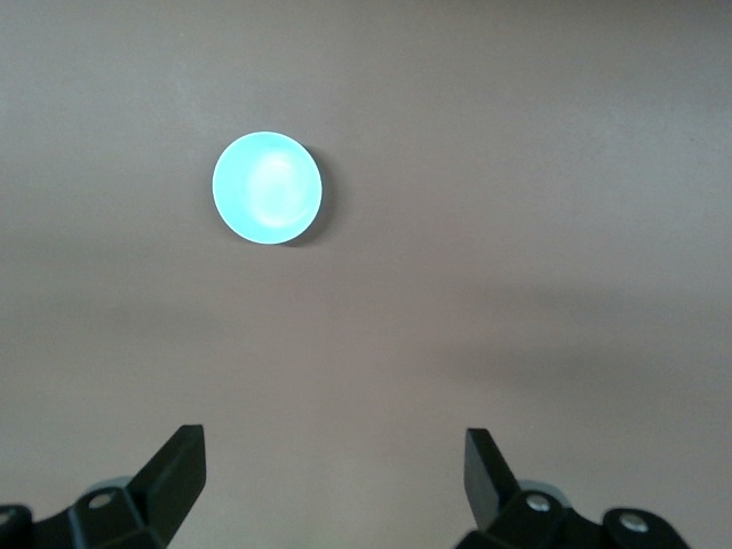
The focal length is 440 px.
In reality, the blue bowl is 12.2cm wide.
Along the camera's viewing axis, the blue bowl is 51.5cm out.
